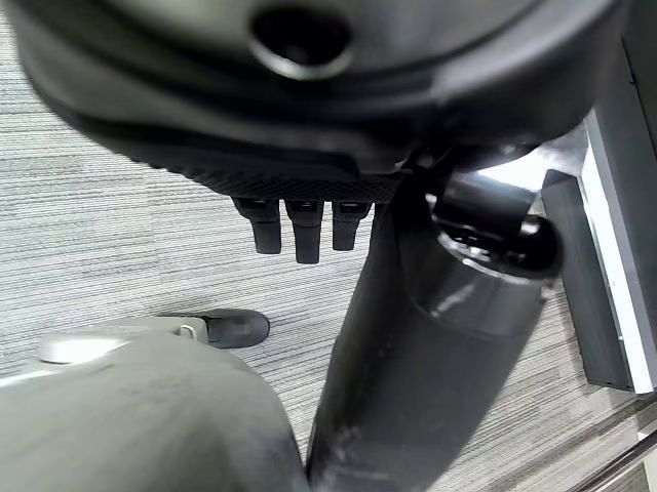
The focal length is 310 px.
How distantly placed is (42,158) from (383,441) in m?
0.674

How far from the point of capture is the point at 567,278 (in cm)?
83.1

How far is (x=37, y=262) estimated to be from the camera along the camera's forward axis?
479 millimetres

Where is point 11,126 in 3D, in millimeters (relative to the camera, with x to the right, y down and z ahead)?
(-525, -209, 484)

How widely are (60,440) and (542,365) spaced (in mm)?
906

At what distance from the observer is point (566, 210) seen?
79.0 cm

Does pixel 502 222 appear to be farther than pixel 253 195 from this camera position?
No

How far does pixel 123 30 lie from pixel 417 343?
7.1cm

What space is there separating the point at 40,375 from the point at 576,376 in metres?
1.008

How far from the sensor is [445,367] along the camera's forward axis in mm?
66

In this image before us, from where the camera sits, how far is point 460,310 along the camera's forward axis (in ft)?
0.196

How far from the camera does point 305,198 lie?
0.093 meters

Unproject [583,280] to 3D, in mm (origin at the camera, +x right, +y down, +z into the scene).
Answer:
(599, 56, 779)

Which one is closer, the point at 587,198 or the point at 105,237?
the point at 105,237

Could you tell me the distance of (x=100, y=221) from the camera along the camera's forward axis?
1.674 ft

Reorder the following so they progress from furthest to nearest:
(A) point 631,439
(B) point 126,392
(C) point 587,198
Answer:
(A) point 631,439
(C) point 587,198
(B) point 126,392

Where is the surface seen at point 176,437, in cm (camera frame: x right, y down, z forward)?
(-5.1, 5.4, 9.4)

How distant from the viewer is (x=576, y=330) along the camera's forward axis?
81.0 cm

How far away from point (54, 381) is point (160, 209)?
0.484 meters

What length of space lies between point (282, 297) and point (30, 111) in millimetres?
508

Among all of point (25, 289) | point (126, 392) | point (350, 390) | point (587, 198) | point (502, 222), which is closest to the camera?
point (502, 222)

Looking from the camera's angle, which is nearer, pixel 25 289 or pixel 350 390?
pixel 350 390

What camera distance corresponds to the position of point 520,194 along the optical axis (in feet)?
0.197
